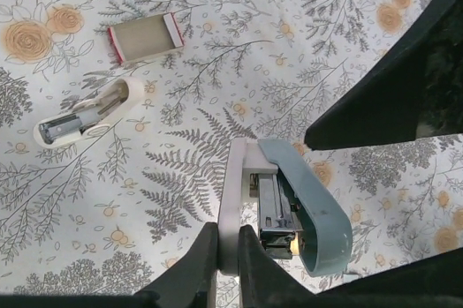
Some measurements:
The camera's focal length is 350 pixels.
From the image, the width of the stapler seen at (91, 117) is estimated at 3.4 cm.
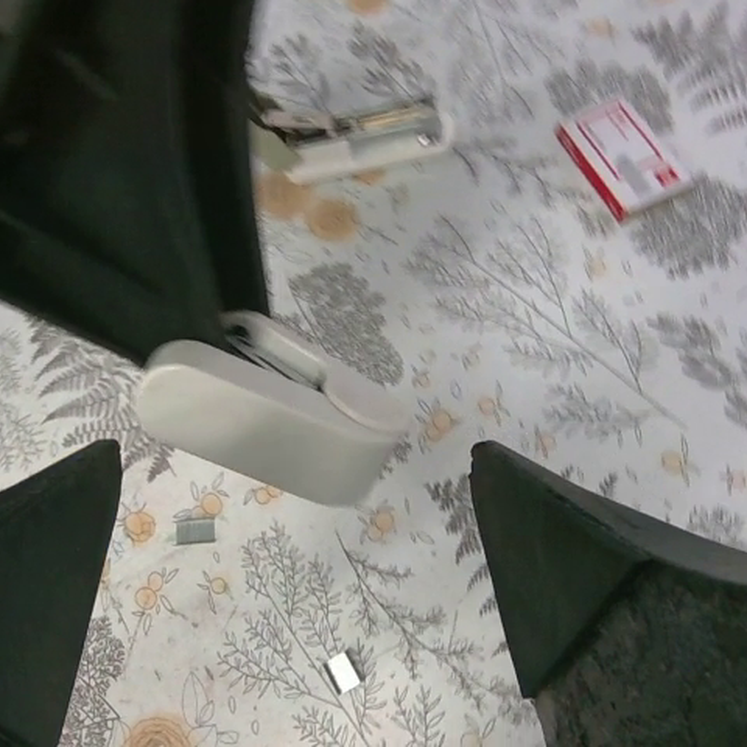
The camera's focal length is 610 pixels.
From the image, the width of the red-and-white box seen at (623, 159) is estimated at 4.2 cm.
